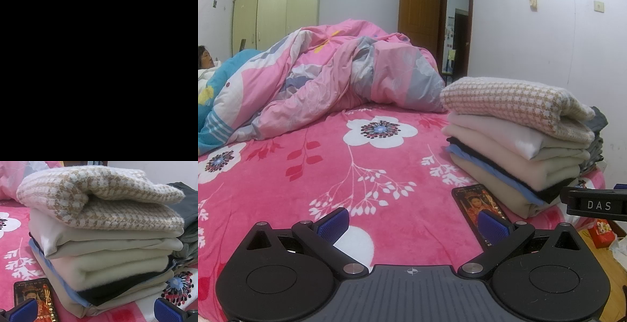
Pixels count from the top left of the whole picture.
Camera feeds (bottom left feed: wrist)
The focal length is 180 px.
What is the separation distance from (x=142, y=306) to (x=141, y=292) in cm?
2.7

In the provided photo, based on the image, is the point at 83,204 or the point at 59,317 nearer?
the point at 83,204

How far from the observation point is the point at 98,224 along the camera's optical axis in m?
0.21

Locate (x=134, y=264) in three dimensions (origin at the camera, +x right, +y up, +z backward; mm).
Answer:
(56, -35, -279)

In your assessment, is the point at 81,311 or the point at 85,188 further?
the point at 81,311

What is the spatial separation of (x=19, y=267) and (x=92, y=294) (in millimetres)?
216

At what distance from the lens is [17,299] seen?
29.3cm

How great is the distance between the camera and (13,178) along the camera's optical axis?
0.66 metres

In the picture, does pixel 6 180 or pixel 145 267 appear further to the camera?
pixel 6 180

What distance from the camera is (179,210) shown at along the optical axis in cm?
37.8

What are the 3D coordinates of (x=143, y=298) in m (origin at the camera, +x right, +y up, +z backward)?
(0.087, -0.109, -0.335)

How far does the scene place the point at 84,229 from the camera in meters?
0.21

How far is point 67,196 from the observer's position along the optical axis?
182 millimetres

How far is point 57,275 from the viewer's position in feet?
0.96

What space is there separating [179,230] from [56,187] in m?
0.23

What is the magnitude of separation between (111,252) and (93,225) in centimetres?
5.9

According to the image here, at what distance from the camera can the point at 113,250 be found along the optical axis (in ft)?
0.81
